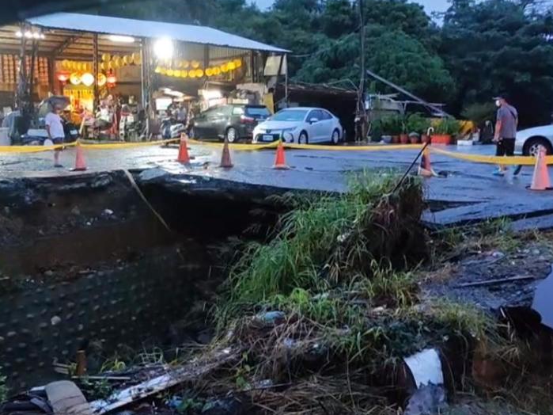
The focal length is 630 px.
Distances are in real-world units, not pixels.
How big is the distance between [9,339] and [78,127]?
59.4 feet

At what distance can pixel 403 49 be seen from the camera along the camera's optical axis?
32.5m

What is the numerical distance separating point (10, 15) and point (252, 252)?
7.39 m

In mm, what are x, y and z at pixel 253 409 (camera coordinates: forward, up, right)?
(3799, -1215, -139)

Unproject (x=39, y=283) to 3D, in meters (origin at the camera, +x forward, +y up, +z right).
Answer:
(8.38, -1.03, -3.21)

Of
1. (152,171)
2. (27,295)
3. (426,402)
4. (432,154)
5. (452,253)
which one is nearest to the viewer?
(426,402)

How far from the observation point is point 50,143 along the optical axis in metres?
16.2

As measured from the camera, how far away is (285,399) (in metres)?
3.80

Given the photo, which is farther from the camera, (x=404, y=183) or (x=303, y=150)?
(x=303, y=150)

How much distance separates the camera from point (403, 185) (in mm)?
6364

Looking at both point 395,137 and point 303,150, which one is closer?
point 303,150

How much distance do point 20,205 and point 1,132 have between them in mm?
12116

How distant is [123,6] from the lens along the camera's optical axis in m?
1.63

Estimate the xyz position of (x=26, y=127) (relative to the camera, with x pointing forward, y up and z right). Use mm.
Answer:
(20572, 2679, -8333)

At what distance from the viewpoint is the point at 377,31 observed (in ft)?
112

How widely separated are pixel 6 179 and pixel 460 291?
6.74 metres

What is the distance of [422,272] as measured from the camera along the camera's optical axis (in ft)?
18.8

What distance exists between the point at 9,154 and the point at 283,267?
10.6 m

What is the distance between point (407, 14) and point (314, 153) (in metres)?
22.2

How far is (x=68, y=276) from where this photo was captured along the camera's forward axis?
8.71 metres

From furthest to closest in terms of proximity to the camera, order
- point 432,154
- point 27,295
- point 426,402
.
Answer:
point 432,154 > point 27,295 > point 426,402

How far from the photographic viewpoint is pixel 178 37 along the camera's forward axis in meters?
25.6

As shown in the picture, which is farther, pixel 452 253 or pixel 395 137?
pixel 395 137
